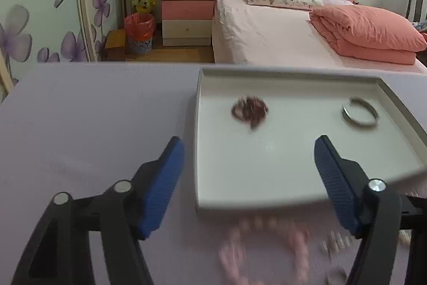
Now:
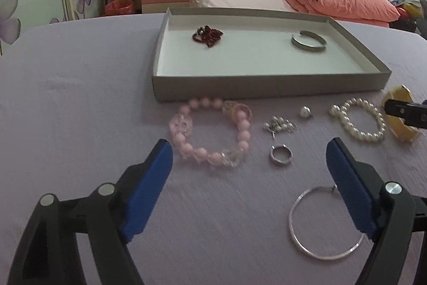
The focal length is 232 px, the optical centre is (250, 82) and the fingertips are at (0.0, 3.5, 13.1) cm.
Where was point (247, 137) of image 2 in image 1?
[305, 266]
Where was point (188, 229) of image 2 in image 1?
out of view
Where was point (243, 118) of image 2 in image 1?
[301, 244]
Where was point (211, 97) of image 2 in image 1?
[263, 214]
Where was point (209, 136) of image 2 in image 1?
[264, 263]
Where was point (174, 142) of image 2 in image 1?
[226, 278]
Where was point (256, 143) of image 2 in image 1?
[314, 268]
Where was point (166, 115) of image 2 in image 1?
[213, 238]
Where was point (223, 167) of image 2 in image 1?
out of view
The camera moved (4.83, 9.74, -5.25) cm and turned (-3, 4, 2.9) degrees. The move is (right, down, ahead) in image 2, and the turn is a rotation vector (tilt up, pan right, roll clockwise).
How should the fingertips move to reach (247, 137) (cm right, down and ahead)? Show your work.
Match in image 1: (305, 266)
Lens distortion: too large to triangulate
Depth by eye ≈ 21.4 cm
Right of the camera = (x - centre x) * depth / focal length = (247 - 250) * 21.4 / 232 = -0.3 cm
Down from the camera = (y - centre y) * depth / focal length = (137 - 82) * 21.4 / 232 = 5.1 cm
From the fingertips = (right, down, depth) - fingertips = (-0.3, 5.1, 21.4) - (0.0, 3.5, 13.1) = (-0.3, 1.6, 8.3) cm
Between the fingers? no
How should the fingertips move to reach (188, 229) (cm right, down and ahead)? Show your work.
Match in image 1: out of view, so can't triangulate
Depth by eye ≈ 14.2 cm
Right of the camera ≈ -4.6 cm
Down from the camera ≈ 10.9 cm
From the fingertips = (right, down, depth) - fingertips = (-4.6, 10.9, 14.2) - (0.0, 3.5, 13.1) = (-4.6, 7.4, 1.1) cm
Between the fingers? no
